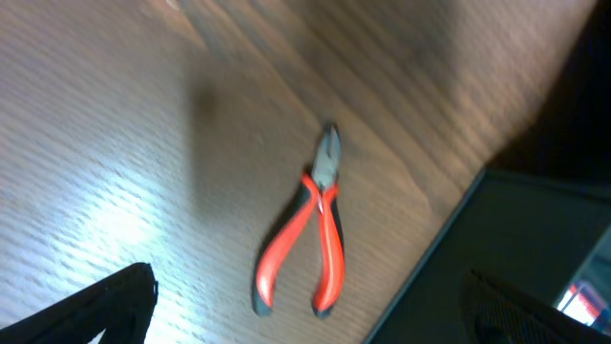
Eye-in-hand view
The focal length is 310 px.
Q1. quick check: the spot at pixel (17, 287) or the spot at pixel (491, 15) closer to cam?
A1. The spot at pixel (17, 287) is closest.

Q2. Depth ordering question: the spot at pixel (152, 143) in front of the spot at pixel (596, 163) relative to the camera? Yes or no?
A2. yes

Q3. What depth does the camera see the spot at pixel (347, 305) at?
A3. The depth is 7.8 in.

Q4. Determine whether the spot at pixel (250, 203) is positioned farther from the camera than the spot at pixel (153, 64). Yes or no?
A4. yes

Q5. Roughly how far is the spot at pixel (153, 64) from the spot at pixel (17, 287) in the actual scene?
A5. My estimate is 4.9 in.

